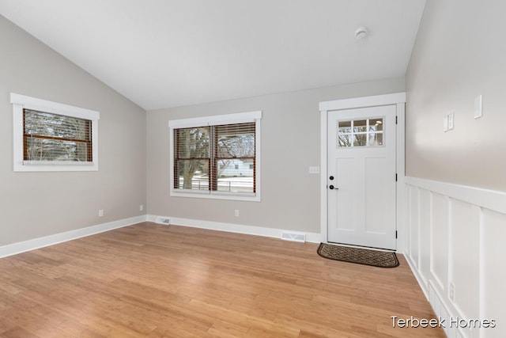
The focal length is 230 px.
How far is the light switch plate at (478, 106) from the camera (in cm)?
124.0
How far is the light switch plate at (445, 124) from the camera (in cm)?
168.8
